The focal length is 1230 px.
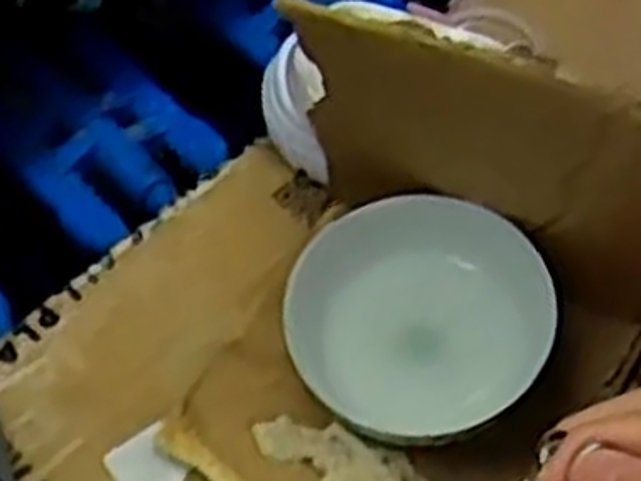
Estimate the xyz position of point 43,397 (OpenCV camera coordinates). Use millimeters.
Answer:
(-123, 70, 580)

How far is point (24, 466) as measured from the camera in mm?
562

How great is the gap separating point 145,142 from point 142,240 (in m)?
0.10

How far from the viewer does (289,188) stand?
2.057 ft

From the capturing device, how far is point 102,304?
1.973 ft

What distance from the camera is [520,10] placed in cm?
67.5

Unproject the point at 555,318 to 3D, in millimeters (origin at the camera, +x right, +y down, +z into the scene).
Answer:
(100, 33, 514)

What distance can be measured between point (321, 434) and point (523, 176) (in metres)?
0.14

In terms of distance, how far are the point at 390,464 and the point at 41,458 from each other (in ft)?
0.51

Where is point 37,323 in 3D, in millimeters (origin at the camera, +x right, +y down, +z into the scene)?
(-130, 38, 602)

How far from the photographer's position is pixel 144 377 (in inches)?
22.75

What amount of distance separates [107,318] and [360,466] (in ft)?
0.48

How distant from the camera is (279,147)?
628 millimetres

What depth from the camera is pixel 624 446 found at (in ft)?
1.30

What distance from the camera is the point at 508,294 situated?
1.731 feet

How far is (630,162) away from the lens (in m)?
0.44
